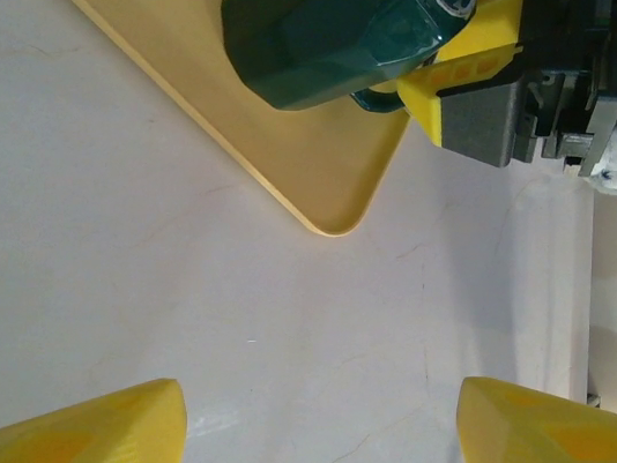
**Where along the depth axis is the mug at <325, 30>, counting from the camera (metres)? Number only.**
0.20

**Guess how far the spot at pixel <148, 213> is from the lens. I need it in metres. Number only.**
0.22

**At what distance from the camera does the spot at pixel <143, 266> appear (metres)? Number only.**
0.22

**Distance from the mug at <325, 30> to the spot at pixel <112, 264> (metres)? Number only.**
0.14

